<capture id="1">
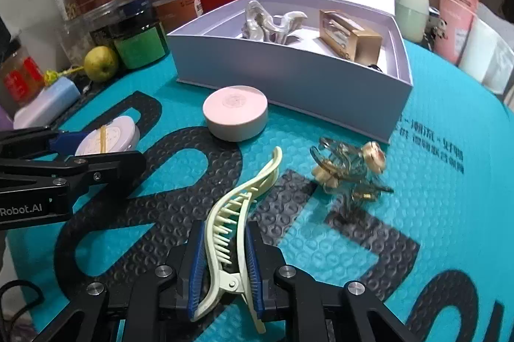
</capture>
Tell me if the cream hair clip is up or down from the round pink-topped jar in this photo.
down
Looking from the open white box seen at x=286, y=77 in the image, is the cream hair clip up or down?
down
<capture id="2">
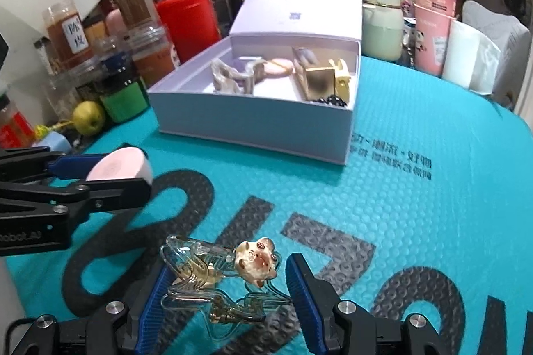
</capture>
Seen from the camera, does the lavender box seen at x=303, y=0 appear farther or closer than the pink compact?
farther
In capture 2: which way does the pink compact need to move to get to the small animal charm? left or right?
right
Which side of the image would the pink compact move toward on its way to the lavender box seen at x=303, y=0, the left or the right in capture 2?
right
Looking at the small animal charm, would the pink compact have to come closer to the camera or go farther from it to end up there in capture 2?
closer
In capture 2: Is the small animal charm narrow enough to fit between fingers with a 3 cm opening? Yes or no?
Yes
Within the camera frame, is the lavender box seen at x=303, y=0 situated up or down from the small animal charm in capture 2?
up
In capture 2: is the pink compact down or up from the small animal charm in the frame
up
